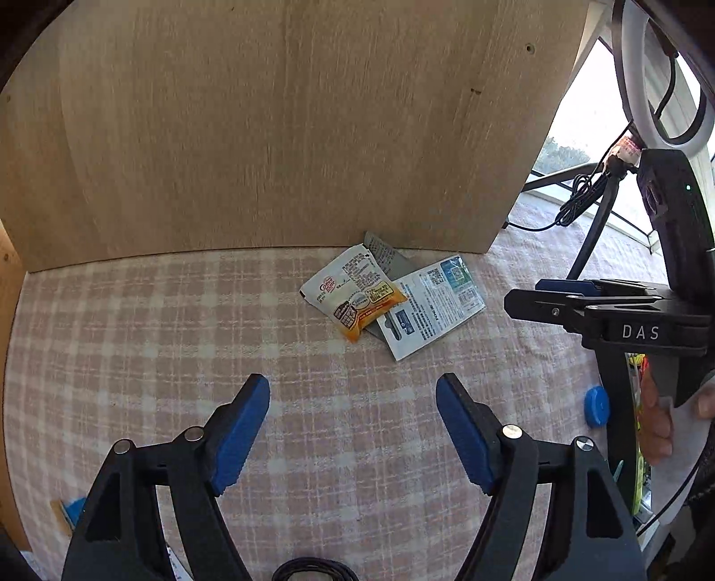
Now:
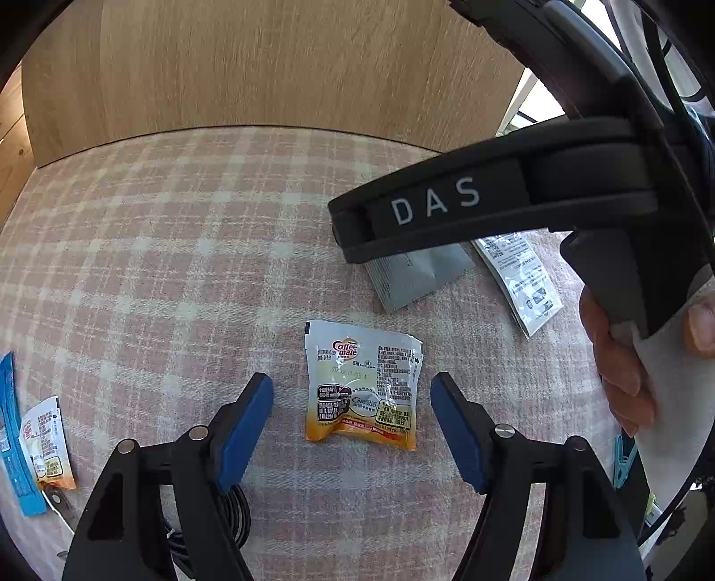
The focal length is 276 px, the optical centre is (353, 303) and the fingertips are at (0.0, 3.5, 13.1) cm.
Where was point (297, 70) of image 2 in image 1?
[314, 189]
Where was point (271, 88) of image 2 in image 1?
[286, 209]
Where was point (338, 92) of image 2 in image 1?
[356, 209]
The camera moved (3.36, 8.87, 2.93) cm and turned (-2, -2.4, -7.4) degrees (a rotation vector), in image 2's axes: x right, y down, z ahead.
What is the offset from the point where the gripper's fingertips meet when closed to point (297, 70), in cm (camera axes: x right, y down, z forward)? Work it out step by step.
Same point in image 1: (314, 189)
Lens distortion: too large to triangulate
Estimated depth ≈ 15.1 cm
Right of the camera ≈ -4.3 cm
Down from the camera ≈ -17.8 cm
From the fingertips = (right, down, depth) − fingertips = (-4.3, -17.8, 15.1) − (0.0, 3.5, 13.1) = (-4.3, -21.3, 2.0) cm
Would the fingertips close on that exact spot? no
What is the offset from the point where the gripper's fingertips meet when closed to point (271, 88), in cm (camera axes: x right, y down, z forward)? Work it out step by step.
Same point in image 1: (286, 209)
Lens distortion: too large to triangulate
Estimated depth ≈ 16.1 cm
Right of the camera ≈ -6.5 cm
Down from the camera ≈ -16.9 cm
From the fingertips = (right, down, depth) − fingertips = (-6.5, -16.9, 16.1) − (0.0, 3.5, 13.1) = (-6.5, -20.4, 3.0) cm
Would the fingertips close on that exact spot? no
